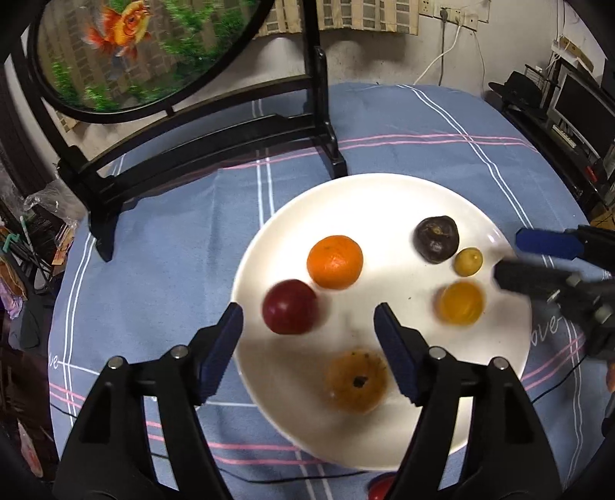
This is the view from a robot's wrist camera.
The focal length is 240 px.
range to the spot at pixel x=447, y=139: 27.3 cm
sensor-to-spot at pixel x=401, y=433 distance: 11.7 cm
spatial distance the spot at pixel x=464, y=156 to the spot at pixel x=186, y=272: 36.9 cm
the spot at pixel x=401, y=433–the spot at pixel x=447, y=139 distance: 35.2 cm
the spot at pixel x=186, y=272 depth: 21.3 cm
